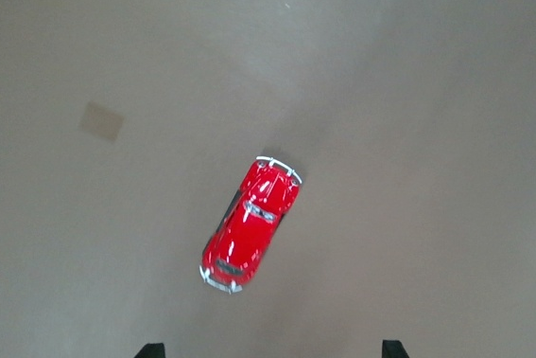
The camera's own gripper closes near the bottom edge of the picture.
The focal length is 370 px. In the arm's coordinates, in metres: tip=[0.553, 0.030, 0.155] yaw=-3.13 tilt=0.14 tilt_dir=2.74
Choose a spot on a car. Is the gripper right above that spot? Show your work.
Car: pixel (233, 253)
Going straight down, the gripper lands at: (263, 254)
Gap right in the picture ≈ -0.025 m
Gap up in the picture ≈ 0.010 m
Picture right, in the arm's axes = (cos(yaw), sin(yaw)) = (cos(-3.13), sin(-3.13)) = (-1.000, -0.012)
Picture up, in the arm's axes = (-sin(yaw), cos(yaw)) = (0.012, -1.000)
Move = gap right × picture right + gap up × picture up = -0.025 × (-1.000, -0.012) + 0.010 × (0.012, -1.000) = (0.025, -0.010) m
Target = tip + move = (0.553, 0.030) + (0.025, -0.010) = (0.578, 0.020) m
Distance to move = √(0.025² + (-0.010)²) = 0.027 m
Lined up (within 0.02 m)? 0.027 ≥ 0.02, so no
